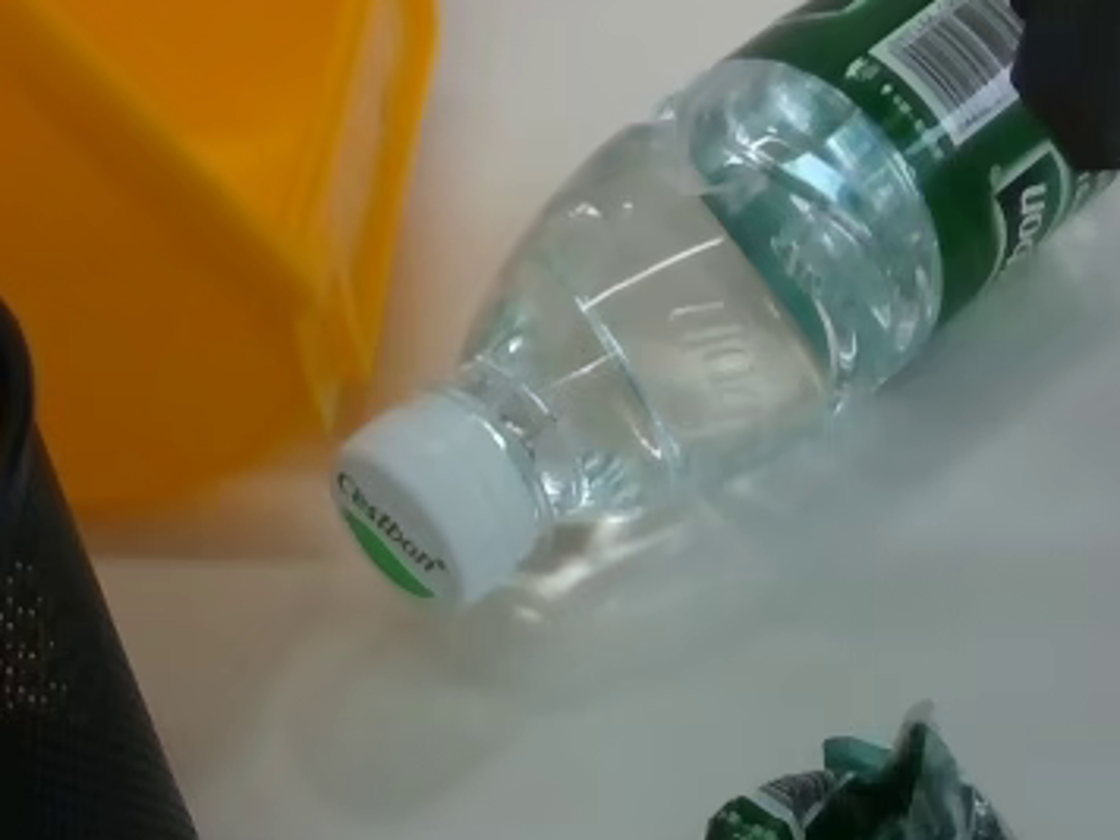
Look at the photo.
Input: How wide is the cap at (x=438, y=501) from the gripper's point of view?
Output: ~2.7 centimetres
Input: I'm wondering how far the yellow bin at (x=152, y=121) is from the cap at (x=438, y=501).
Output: ~6.7 centimetres
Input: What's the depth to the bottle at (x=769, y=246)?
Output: ~29.7 centimetres
